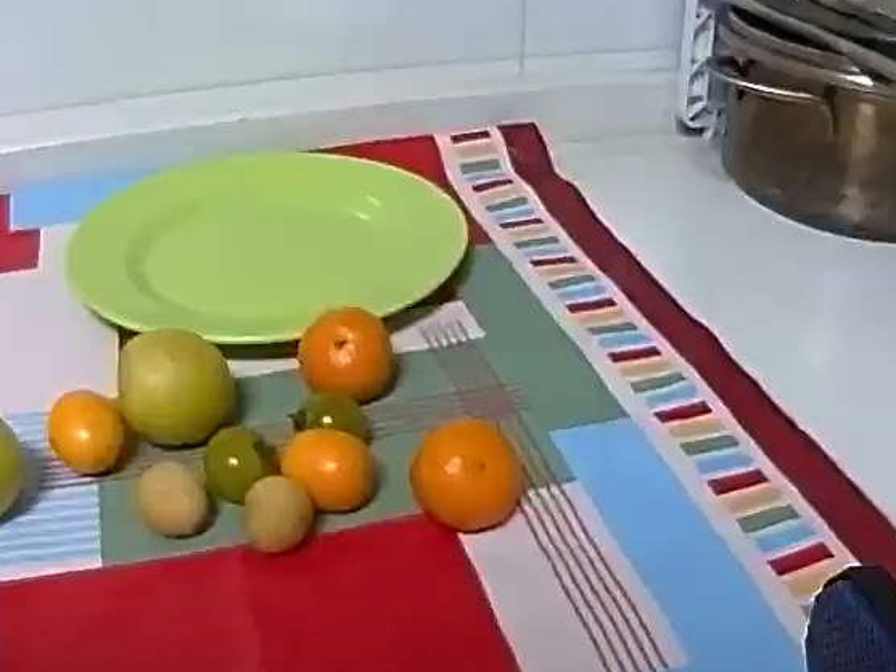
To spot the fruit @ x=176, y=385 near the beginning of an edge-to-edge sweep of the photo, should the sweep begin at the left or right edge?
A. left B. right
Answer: A
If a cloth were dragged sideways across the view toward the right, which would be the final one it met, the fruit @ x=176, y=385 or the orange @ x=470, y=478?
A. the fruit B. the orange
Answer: B
